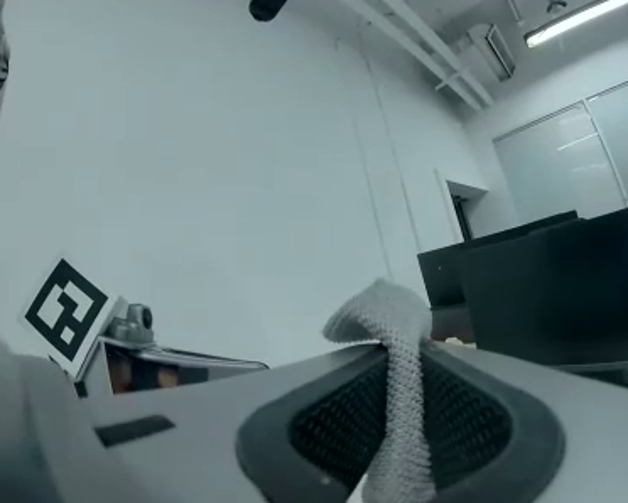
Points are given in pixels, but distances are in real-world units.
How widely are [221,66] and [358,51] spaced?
3.918 ft

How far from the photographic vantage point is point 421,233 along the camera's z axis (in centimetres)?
149.7

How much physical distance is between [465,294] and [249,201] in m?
0.778

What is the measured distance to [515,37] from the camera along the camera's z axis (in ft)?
5.944

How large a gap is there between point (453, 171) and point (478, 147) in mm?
1016

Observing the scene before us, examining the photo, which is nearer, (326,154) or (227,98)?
(227,98)

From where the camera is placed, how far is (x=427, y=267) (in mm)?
941

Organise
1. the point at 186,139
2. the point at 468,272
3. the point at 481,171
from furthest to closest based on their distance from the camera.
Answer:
1. the point at 481,171
2. the point at 186,139
3. the point at 468,272

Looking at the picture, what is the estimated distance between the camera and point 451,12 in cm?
171.4

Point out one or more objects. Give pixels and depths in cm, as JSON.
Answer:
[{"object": "grey cloth", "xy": [395, 412], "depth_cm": 8.9}]

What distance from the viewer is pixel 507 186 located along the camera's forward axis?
7.548 feet

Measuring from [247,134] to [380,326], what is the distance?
106.9 centimetres

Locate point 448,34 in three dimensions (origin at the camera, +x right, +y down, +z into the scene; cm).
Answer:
(133.6, -247.7, 200.1)

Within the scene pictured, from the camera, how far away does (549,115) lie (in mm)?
1737

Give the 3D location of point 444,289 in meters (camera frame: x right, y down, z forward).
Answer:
(0.490, 0.159, 0.893)

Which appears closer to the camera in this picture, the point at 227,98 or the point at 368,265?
the point at 227,98

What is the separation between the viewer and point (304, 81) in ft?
4.055

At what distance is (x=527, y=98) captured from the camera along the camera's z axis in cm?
190.3
